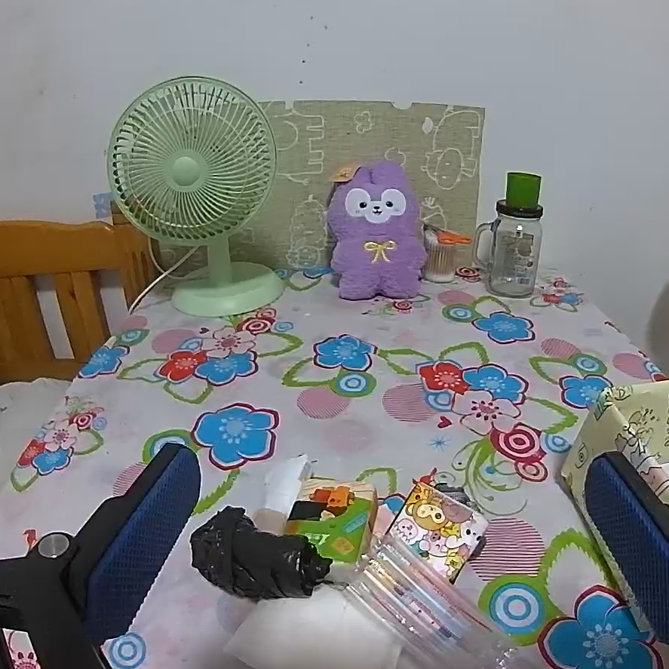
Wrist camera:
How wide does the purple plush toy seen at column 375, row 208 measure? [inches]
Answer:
Around 4.8 in, I'd say.
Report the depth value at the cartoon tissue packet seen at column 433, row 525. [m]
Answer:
Depth: 0.251 m.
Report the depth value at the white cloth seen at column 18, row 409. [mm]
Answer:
Its depth is about 505 mm.
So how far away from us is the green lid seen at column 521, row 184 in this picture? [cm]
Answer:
I'd estimate 63.3 cm.
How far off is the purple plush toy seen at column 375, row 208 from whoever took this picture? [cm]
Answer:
Maybe 66.3 cm.
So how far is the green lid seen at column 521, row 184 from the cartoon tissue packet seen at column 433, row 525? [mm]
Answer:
Just about 518 mm.
